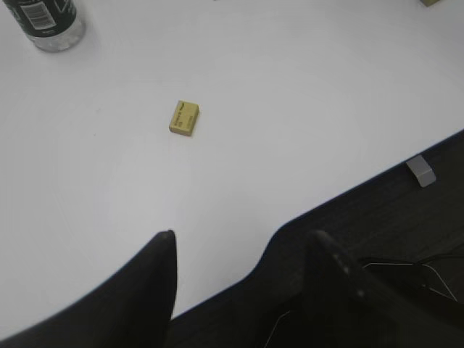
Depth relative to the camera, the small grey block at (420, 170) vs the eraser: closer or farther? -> Farther
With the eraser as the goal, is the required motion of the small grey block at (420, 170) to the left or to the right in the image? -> Left
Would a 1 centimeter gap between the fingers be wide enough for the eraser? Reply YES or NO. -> NO
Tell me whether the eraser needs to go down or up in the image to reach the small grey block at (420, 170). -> Down
